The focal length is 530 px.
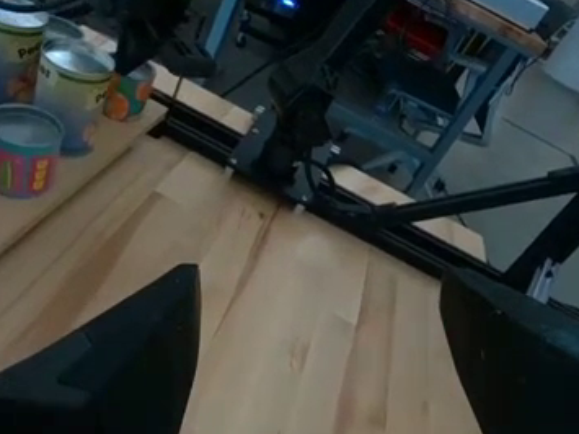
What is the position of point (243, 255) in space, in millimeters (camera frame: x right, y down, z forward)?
(-53, 44, 613)

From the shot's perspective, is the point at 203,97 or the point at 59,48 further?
the point at 203,97

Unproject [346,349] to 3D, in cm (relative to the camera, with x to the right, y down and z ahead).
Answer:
(6.0, 14.1, 56.8)

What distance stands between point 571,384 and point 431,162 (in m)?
2.612

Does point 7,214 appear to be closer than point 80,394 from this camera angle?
No

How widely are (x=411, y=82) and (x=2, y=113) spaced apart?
8.353ft

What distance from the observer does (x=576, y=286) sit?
9.343 feet

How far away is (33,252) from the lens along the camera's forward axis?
1.596ft

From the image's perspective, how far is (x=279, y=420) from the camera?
1.531 feet

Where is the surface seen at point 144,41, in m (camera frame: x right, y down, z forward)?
(-0.146, -0.176, 0.521)

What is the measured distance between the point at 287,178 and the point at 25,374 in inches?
26.42

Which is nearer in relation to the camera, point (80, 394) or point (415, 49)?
point (80, 394)

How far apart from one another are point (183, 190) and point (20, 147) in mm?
238

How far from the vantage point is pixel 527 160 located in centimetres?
396.6

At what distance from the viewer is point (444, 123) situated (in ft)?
8.890

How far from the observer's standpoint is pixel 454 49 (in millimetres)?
2477

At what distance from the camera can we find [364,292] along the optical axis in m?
0.657

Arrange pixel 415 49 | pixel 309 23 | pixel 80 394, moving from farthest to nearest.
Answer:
pixel 309 23
pixel 415 49
pixel 80 394

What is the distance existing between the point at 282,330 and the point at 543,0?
2.299 m

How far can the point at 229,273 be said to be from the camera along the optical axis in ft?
1.898

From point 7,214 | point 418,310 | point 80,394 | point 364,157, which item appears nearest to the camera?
point 80,394

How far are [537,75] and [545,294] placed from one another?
18.348 ft

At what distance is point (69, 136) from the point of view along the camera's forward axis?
51.8 cm
